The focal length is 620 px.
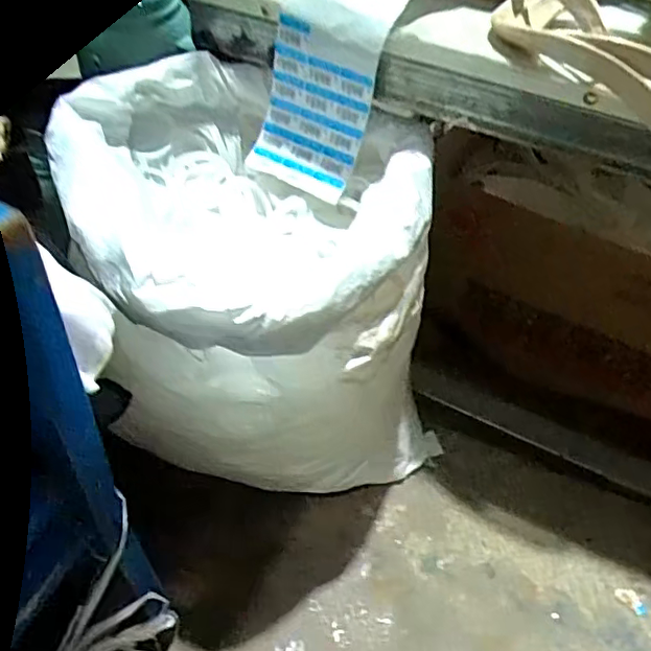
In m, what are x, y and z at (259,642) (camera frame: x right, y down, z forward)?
(-0.069, 0.331, 0.645)

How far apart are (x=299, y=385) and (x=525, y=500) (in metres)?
0.404

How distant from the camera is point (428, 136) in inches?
24.78

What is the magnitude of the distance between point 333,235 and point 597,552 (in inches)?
19.26

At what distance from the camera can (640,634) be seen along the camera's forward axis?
0.672m

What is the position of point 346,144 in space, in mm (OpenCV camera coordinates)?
(21, -185, 641)

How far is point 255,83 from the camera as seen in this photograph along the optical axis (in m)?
0.668

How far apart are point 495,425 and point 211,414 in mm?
452

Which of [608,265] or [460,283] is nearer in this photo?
[608,265]

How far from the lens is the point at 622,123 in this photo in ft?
1.708

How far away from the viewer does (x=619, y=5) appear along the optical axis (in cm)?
62.9

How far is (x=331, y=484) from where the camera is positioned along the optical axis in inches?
28.34

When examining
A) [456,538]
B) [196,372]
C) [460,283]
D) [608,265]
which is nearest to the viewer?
[196,372]

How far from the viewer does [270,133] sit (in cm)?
66.8

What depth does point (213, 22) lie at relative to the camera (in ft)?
2.160

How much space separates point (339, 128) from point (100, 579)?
18.41 inches

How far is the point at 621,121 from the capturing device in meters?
0.521

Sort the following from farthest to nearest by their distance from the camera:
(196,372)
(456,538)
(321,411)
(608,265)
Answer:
(608,265)
(456,538)
(321,411)
(196,372)

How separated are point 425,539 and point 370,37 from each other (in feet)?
1.813

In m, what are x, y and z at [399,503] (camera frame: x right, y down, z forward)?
(0.092, 0.221, 0.772)

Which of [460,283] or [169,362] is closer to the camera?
[169,362]

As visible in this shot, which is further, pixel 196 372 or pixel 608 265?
pixel 608 265

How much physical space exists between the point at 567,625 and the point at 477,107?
21.74 inches
